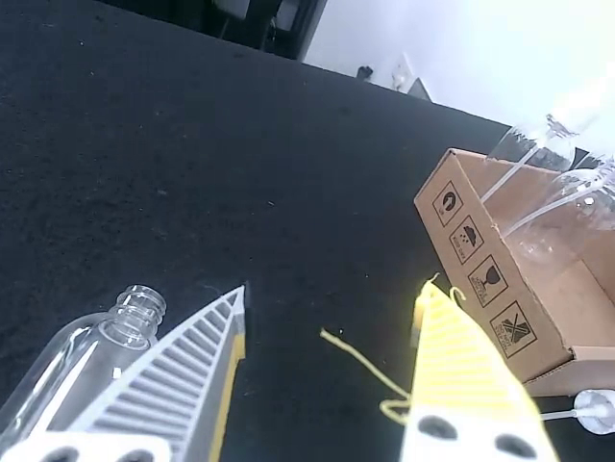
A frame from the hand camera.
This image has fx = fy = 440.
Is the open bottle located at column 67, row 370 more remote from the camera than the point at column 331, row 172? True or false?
False
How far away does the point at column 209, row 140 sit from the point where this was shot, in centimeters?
33.9
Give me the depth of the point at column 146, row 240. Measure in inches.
10.3
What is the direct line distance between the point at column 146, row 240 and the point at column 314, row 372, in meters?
0.125
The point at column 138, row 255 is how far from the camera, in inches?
9.9
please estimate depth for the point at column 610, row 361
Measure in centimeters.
24.0
